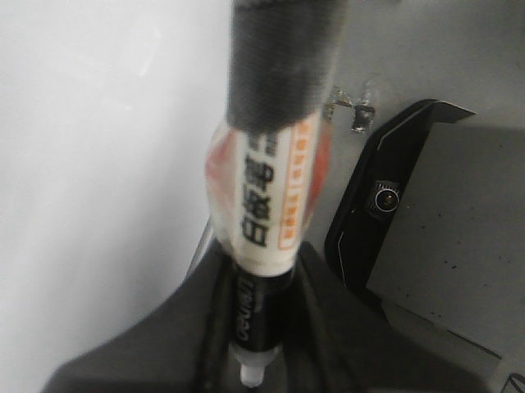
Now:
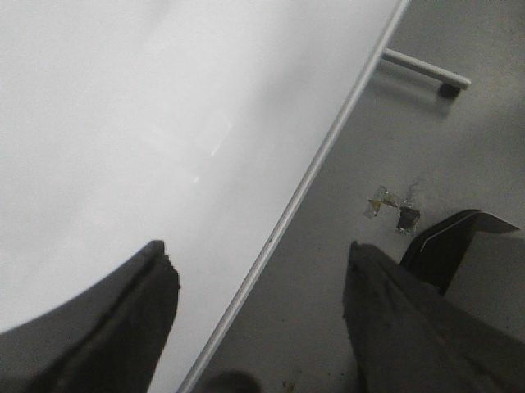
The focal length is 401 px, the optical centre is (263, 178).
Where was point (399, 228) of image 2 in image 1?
[354, 128]
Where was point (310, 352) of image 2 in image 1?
hidden
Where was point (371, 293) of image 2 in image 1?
on the gripper
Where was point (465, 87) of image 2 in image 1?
out of view
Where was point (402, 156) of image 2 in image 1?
[354, 50]
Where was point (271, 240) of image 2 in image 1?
hidden
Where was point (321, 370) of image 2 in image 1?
hidden
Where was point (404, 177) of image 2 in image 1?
[357, 73]
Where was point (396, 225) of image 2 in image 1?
[351, 125]
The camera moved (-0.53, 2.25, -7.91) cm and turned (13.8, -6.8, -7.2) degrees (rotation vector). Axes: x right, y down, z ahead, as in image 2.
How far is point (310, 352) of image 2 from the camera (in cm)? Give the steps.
Match in image 1: hidden, so can't triangulate
Estimated depth ≈ 106.3 cm
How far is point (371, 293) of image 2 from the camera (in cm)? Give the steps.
Match in image 1: it moves with the camera, so can't triangulate
Estimated depth ≈ 10.1 cm
